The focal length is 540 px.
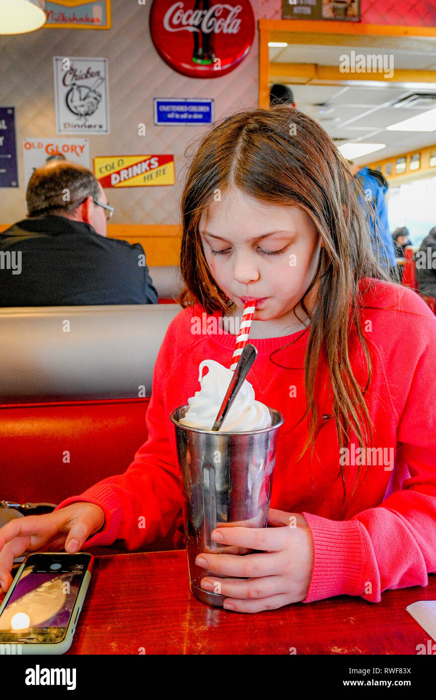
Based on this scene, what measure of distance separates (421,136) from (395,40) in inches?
303

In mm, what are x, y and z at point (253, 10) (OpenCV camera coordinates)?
(260, -2455, 3918)

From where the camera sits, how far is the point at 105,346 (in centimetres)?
146

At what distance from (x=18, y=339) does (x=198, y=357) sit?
0.56 metres

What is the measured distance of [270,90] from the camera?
471 centimetres

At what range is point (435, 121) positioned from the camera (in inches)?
383

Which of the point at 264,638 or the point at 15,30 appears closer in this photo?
the point at 264,638

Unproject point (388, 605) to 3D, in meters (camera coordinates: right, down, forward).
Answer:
(0.21, 0.32, 0.68)

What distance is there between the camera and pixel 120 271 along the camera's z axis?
221 centimetres

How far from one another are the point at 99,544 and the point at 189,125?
3680mm

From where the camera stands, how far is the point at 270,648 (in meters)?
0.58

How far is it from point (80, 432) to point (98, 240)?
1149mm

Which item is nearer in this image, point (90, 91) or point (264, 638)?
point (264, 638)

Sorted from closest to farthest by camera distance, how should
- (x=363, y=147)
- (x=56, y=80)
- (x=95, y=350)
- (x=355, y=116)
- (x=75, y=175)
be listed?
(x=95, y=350)
(x=75, y=175)
(x=56, y=80)
(x=355, y=116)
(x=363, y=147)

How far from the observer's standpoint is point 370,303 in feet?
3.41

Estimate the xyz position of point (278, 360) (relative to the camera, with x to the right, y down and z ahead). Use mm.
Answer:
(118, 21, 1061)

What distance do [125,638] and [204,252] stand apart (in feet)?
1.98

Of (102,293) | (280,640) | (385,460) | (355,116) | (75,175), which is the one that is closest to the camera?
(280,640)

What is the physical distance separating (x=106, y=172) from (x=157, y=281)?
908mm

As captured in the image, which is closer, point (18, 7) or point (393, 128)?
point (18, 7)

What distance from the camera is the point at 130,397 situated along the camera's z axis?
4.89ft

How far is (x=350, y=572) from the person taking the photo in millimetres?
685

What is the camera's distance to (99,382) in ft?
4.77
